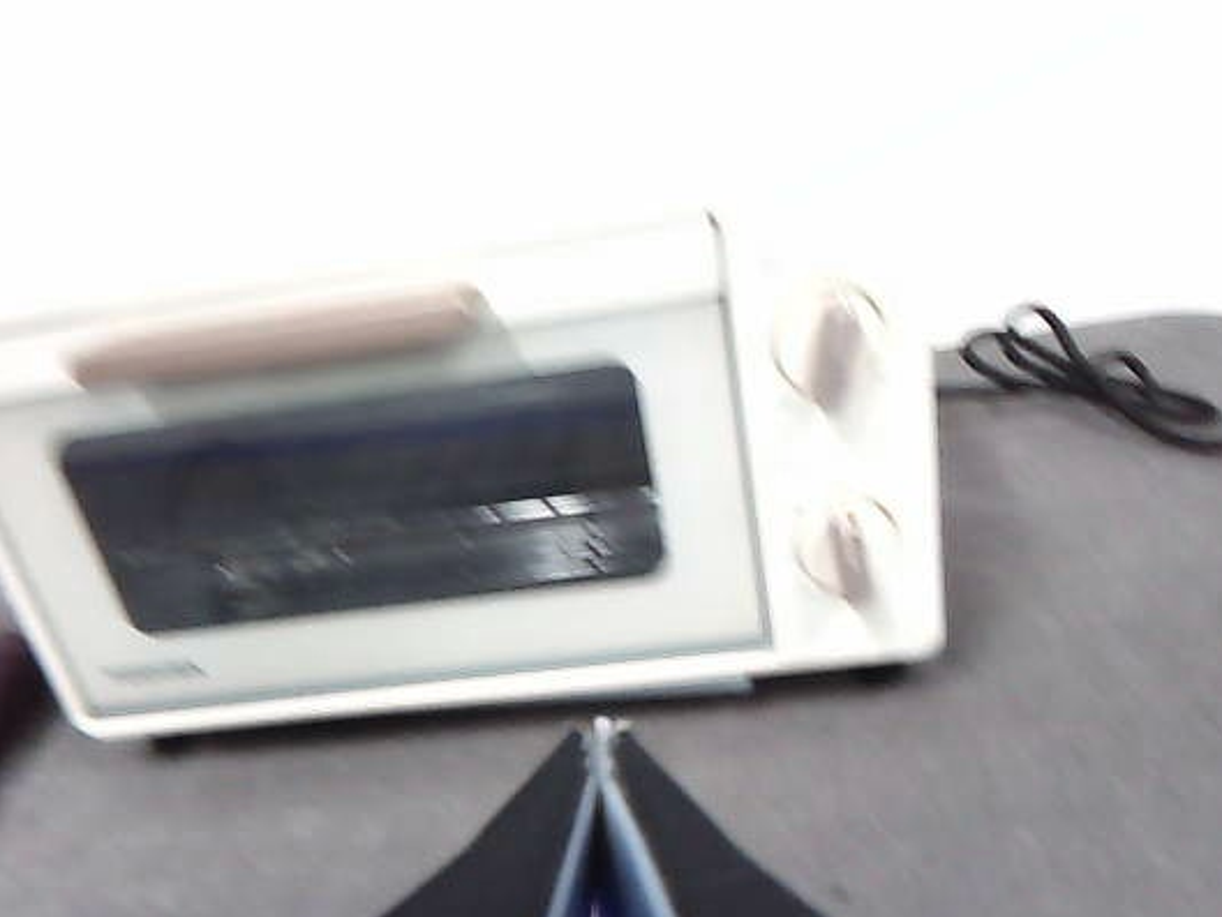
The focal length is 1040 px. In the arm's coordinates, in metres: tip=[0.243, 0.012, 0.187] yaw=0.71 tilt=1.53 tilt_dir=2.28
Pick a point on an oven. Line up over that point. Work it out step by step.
Oven: pixel (430, 486)
Where the gripper would land: below the picture
Gap right in the picture ~ -0.071 m
Gap up in the picture ~ 0.249 m
Picture right, in the arm's axes = (cos(yaw), sin(yaw)) = (cos(0.71), sin(0.71)) = (0.758, 0.652)
Picture up, in the arm's axes = (-sin(yaw), cos(yaw)) = (-0.652, 0.758)
Move = gap right * picture right + gap up * picture up = -0.071 * (0.758, 0.652) + 0.249 * (-0.652, 0.758) = (-0.216, 0.142) m
Goal = tip + move = (0.243, 0.012) + (-0.216, 0.142) = (0.027, 0.154) m
Length of the move = sqrt((-0.216)**2 + 0.142**2) = 0.258 m
Already lined up (within 0.02 m)? 0.258 >= 0.02, so no
